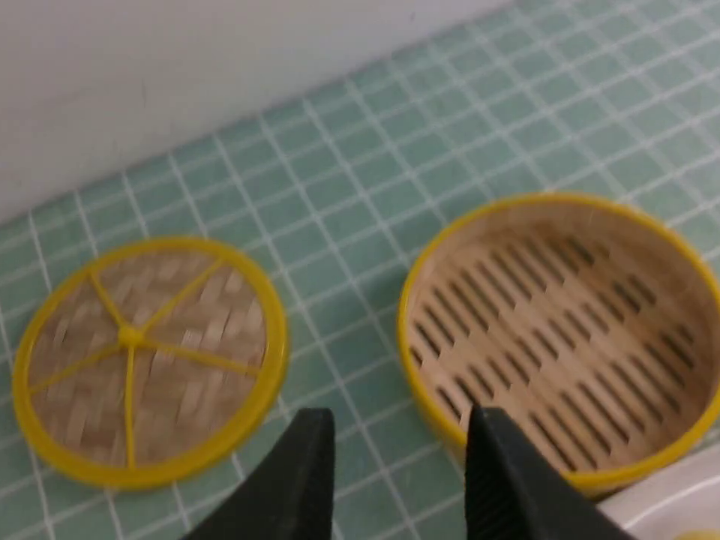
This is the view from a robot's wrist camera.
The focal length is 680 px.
[INFO] the point at (702, 95) observed depth (mm): 618
[INFO] the basket at pixel (705, 300) depth (mm): 461
[INFO] lid (x, y): (147, 360)
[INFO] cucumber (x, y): Can't see any cucumber.
